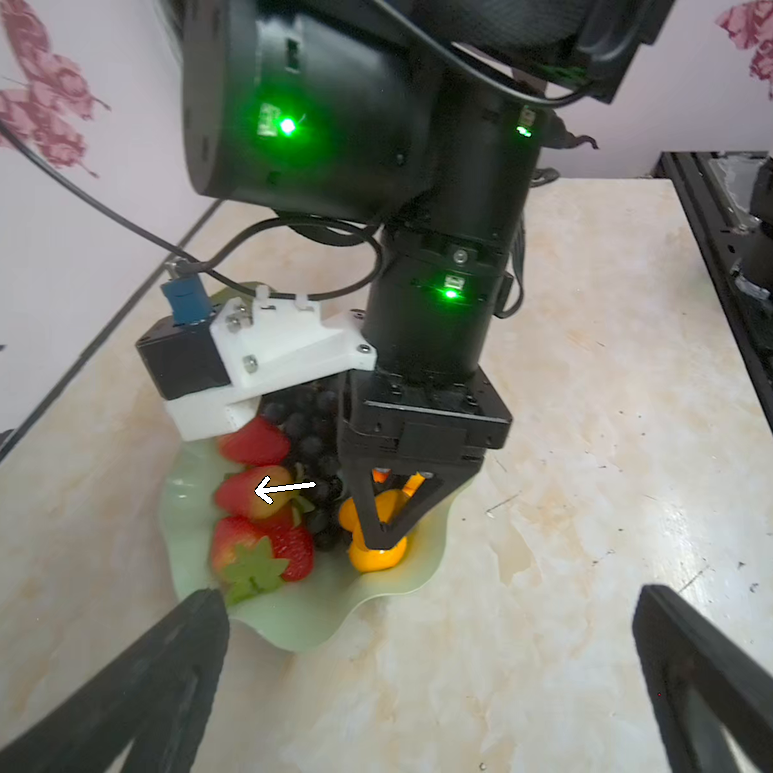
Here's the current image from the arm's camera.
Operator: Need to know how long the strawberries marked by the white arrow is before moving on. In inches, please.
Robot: approximately 2.4in
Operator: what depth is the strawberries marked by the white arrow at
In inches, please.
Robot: approximately 11.8in
